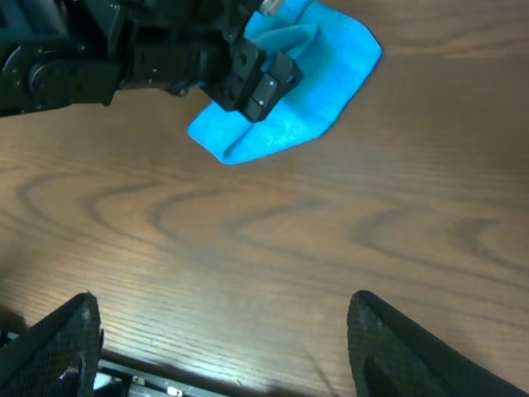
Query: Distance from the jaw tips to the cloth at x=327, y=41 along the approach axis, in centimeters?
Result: 42.4cm
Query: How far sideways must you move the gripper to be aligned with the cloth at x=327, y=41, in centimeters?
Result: right by 12.8cm
